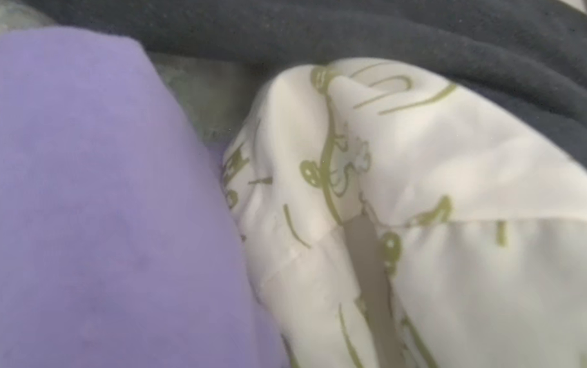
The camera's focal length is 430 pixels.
### Estimate the true distance between point (316,232) and point (299,66). (Unit: m) Leave out the unit.
0.045

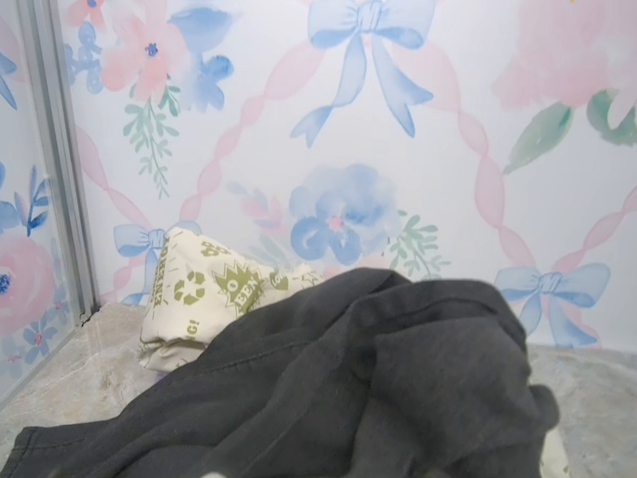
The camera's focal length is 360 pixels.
### Estimate the true distance between point (140,188) and the dark charcoal garment @ (349,386). (Unit: m) Leave out the unit.
0.436

